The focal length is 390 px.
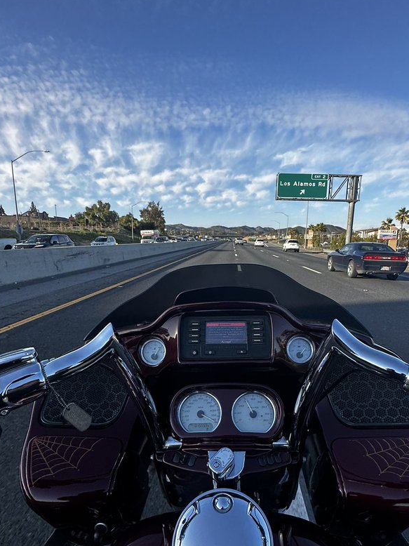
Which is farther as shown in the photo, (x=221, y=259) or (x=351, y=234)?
(x=351, y=234)

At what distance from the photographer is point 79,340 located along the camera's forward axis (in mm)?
5415

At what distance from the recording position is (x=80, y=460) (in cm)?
145

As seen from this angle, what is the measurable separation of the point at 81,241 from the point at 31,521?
196 ft

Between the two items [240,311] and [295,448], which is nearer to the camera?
[295,448]

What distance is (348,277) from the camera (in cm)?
1538

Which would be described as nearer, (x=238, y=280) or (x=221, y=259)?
(x=238, y=280)

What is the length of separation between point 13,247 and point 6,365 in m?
29.4

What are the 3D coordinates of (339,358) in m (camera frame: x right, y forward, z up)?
(0.60, 1.68, -0.39)

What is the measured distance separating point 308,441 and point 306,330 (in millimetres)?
542

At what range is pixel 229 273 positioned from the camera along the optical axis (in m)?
3.24

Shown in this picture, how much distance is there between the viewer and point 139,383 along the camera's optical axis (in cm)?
145

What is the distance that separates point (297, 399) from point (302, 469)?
70 centimetres

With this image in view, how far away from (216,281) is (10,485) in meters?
1.91

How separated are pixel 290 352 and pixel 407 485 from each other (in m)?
0.70

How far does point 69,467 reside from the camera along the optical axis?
1419 mm

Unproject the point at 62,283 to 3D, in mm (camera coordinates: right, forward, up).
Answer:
(-4512, 12589, -401)

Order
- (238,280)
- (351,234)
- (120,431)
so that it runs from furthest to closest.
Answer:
(351,234), (238,280), (120,431)

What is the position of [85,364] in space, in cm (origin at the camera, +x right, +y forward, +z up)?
(-38, 123, -30)

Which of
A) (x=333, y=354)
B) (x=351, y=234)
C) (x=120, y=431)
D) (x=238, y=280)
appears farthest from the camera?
(x=351, y=234)

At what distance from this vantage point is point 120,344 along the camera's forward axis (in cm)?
137

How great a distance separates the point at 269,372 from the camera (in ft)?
6.02

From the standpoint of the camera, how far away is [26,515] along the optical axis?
212 cm
